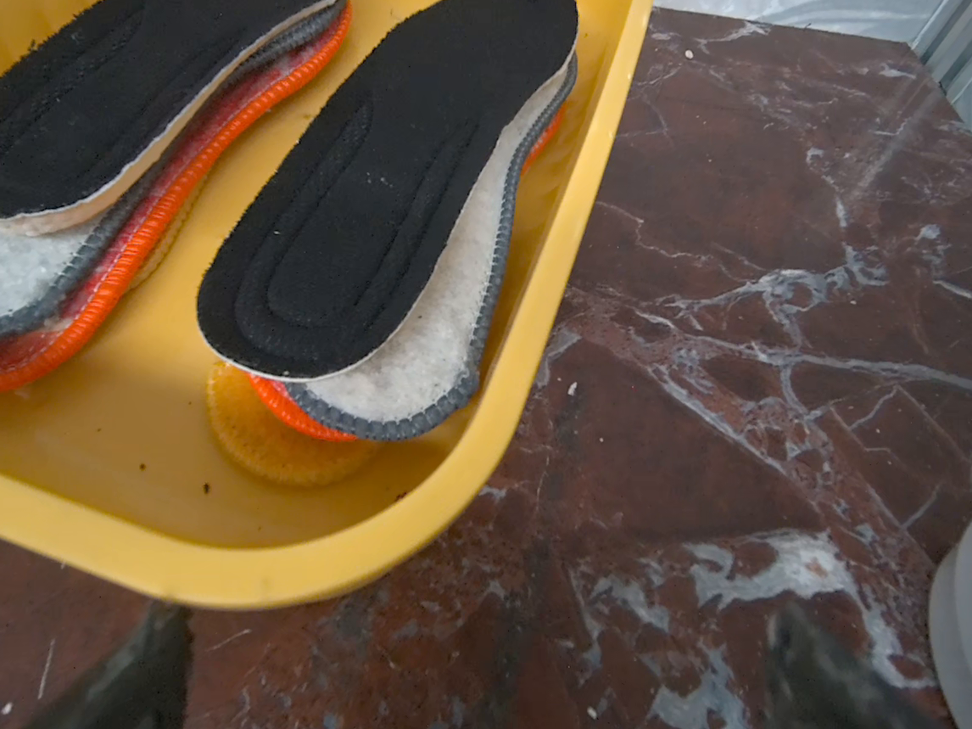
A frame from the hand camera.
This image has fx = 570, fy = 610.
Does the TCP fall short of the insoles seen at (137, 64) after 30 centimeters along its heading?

No.

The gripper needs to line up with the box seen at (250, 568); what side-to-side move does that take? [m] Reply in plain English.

The side-to-side move that centers the gripper on the box seen at (250, 568) is 0.037 meters to the left.

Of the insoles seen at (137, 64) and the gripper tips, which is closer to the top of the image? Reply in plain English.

The insoles seen at (137, 64) is closer to the top edge than the gripper tips.

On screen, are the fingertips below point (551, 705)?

No.

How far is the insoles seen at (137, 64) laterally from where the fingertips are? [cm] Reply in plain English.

The lateral move that lines the hand up with the insoles seen at (137, 64) is 12.9 centimeters to the left.

